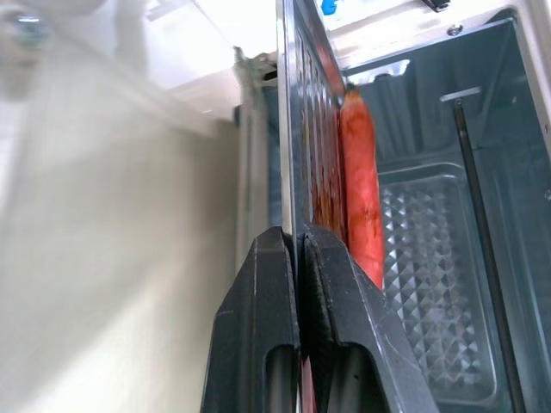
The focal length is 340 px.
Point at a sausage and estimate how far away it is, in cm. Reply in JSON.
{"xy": [366, 241], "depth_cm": 15.1}
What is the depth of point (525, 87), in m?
0.18
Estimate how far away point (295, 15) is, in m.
0.13
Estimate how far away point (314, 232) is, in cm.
8.2
